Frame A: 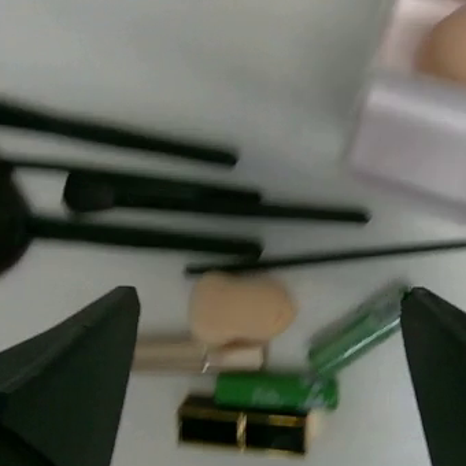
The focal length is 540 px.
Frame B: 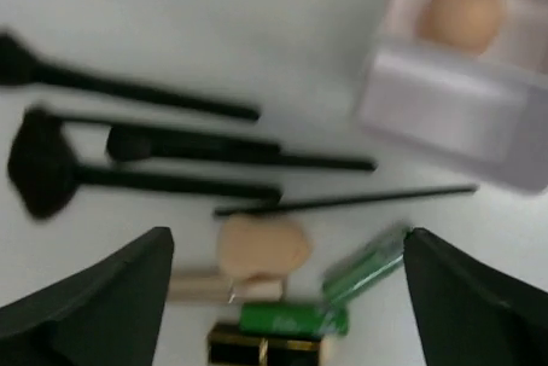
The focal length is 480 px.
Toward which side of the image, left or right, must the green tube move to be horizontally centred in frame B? left
